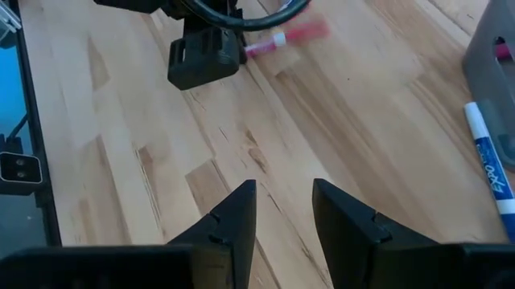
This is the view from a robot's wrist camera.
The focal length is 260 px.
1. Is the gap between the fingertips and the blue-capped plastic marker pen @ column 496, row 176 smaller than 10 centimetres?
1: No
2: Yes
1
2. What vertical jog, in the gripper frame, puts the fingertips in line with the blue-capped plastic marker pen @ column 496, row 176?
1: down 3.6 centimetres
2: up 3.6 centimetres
1
